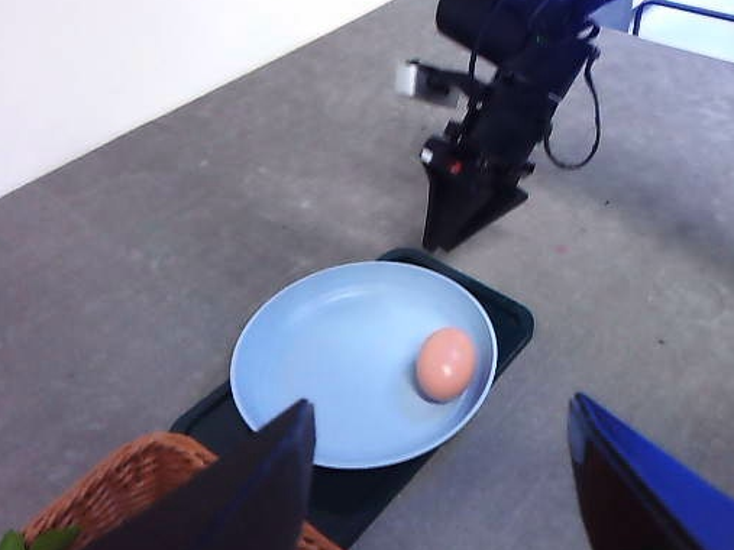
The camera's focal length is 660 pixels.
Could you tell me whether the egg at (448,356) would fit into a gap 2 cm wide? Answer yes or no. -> no
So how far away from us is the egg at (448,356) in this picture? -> The camera is 0.494 m from the egg at (448,356).
